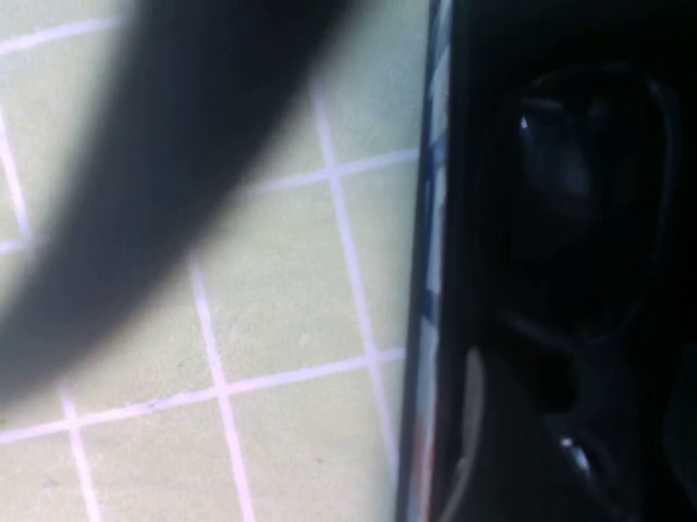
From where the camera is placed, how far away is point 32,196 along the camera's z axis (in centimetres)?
16.7

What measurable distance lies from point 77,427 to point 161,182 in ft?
0.219

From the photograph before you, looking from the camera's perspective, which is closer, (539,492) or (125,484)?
(539,492)

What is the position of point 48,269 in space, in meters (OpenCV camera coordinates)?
(-0.075, -0.001, 0.168)

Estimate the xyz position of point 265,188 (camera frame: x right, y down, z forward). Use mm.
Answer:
(-20, -22, 165)

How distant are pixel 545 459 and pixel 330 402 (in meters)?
0.095

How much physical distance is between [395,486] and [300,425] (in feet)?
0.095

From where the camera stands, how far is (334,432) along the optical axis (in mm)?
169

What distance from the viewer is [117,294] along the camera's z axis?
0.168 m

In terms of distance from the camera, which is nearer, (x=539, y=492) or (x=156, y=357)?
(x=539, y=492)

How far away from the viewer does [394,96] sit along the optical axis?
6.40 inches

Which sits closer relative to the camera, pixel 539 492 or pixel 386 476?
pixel 539 492

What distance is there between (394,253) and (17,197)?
0.313ft

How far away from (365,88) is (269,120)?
0.025 m

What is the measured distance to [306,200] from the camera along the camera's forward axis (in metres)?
0.165

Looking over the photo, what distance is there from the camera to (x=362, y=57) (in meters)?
0.162

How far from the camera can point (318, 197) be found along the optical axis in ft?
0.540

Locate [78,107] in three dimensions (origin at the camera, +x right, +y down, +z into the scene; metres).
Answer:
(-0.066, -0.042, 0.165)

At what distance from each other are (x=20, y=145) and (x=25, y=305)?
1.58 inches

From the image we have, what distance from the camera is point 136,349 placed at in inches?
6.64

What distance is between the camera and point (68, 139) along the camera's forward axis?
166 millimetres
